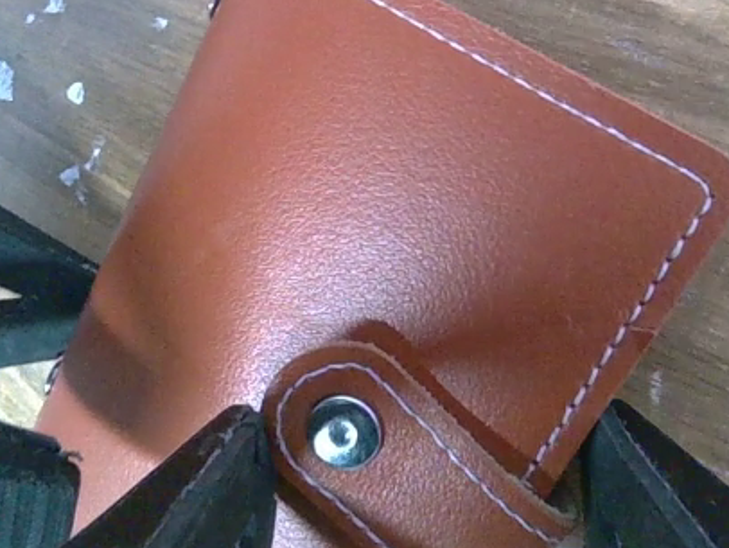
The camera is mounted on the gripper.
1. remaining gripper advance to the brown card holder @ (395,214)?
approx. 0.8 cm
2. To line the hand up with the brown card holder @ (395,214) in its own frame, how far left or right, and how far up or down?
0.4 cm left, 3.1 cm up
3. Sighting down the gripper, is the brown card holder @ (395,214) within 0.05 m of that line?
yes
